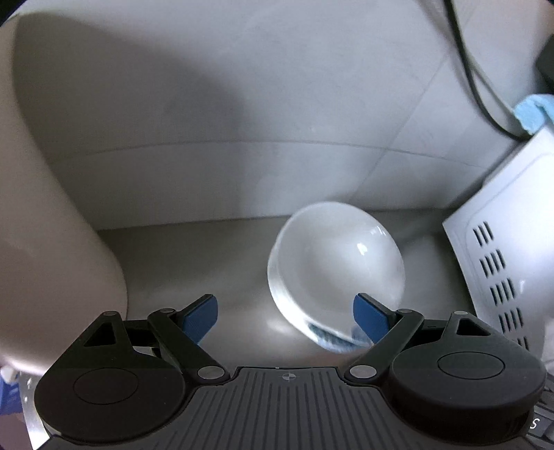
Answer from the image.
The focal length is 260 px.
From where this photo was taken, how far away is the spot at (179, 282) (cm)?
22
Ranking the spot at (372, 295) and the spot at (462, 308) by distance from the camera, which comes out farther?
spot at (462, 308)
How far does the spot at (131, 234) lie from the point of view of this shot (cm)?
23
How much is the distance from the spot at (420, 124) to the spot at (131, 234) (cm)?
30
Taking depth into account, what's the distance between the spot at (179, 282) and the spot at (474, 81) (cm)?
32
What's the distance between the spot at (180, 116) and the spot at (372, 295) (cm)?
20
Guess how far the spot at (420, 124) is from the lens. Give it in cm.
19
